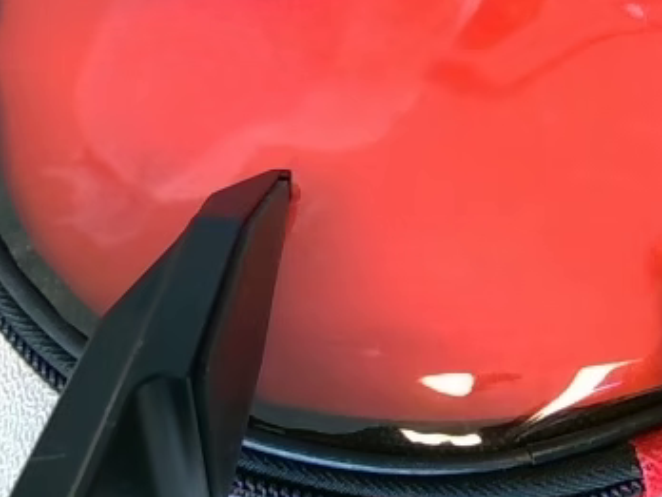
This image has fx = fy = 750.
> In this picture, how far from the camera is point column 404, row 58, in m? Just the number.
0.141
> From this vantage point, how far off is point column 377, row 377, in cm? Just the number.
12.6
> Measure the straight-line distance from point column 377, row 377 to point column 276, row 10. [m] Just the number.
0.074
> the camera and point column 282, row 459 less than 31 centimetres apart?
yes
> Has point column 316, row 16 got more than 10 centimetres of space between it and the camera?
yes
